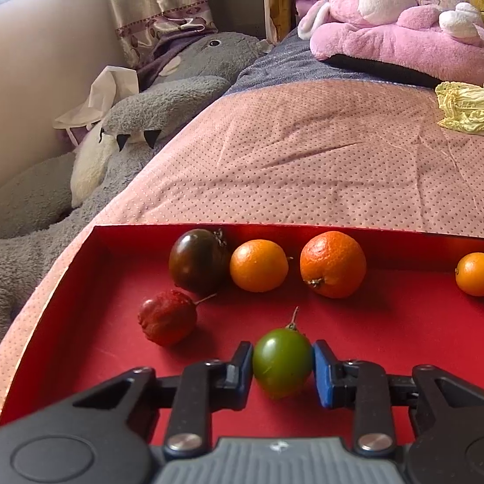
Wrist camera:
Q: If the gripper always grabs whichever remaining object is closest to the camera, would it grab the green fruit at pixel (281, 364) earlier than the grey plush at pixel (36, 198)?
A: yes
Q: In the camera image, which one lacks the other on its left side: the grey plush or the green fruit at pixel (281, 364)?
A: the grey plush
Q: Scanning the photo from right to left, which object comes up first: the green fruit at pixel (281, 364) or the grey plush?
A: the green fruit
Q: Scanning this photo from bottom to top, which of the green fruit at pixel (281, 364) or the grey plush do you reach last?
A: the grey plush
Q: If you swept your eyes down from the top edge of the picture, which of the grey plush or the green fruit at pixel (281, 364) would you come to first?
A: the grey plush
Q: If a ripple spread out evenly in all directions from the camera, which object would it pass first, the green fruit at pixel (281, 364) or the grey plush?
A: the green fruit
